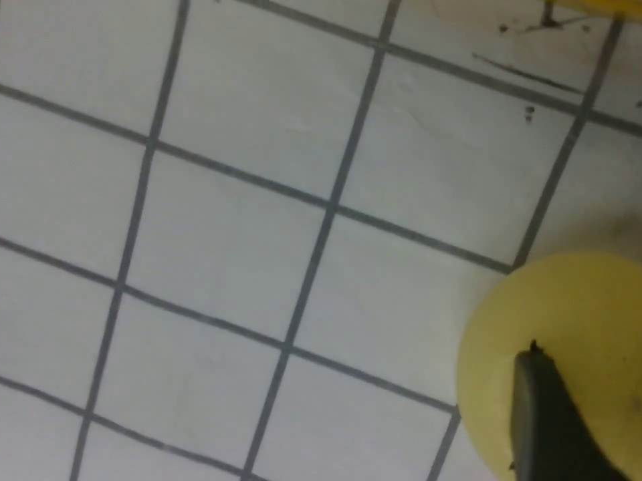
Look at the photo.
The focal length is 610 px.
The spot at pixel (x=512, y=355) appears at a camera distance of 12 cm.
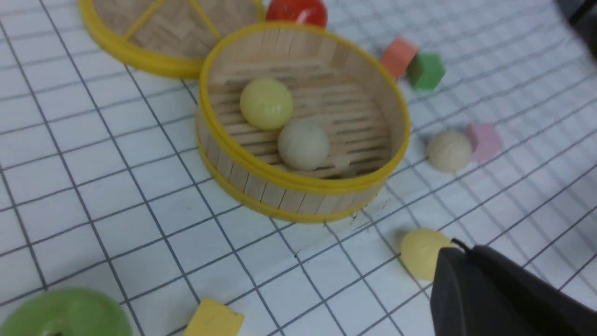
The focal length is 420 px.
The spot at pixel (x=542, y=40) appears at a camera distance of 82 cm.
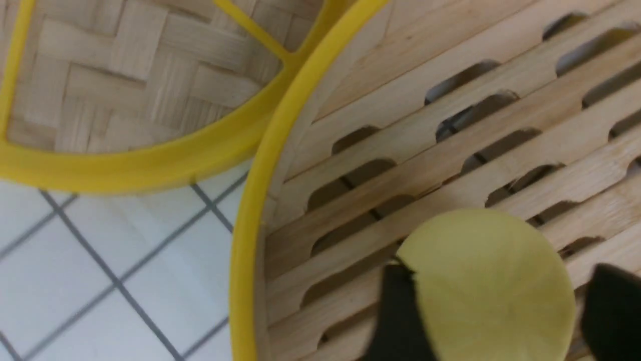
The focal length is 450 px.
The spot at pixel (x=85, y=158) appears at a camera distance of 17 cm.
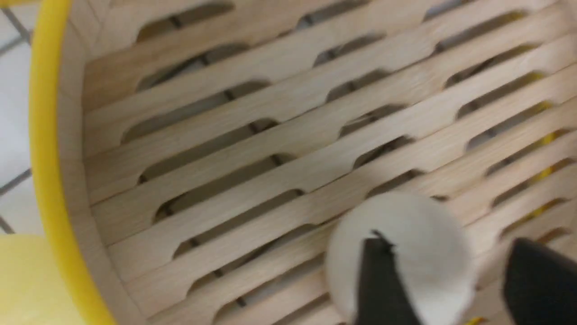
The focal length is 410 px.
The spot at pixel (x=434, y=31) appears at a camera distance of 17 cm.
